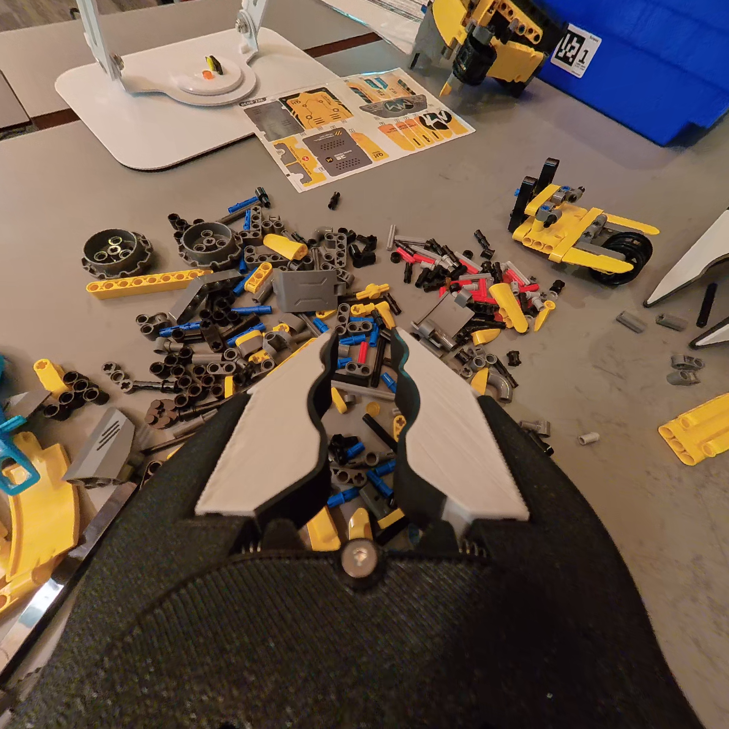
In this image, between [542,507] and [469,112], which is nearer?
[542,507]

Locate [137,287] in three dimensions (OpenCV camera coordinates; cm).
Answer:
(-13.9, -4.7, 18.7)

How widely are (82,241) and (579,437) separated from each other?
1.107 ft

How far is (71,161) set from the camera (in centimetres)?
23.6

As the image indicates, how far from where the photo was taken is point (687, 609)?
0.145m

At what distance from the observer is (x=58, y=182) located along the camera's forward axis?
0.742 ft

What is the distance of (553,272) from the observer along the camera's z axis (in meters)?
0.229

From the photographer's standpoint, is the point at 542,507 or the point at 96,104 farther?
the point at 96,104

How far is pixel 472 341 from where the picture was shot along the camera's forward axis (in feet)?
0.647

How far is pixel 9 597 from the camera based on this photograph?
0.398 feet

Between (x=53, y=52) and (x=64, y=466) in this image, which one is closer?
(x=64, y=466)

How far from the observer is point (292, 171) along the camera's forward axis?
9.92 inches

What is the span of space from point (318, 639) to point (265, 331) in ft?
0.544

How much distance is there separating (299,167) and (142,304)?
0.539 ft

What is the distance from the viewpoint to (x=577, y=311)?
0.215 m

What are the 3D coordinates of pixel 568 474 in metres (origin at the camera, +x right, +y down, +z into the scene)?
(0.111, 0.060, 0.167)

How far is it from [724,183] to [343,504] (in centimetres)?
45.1
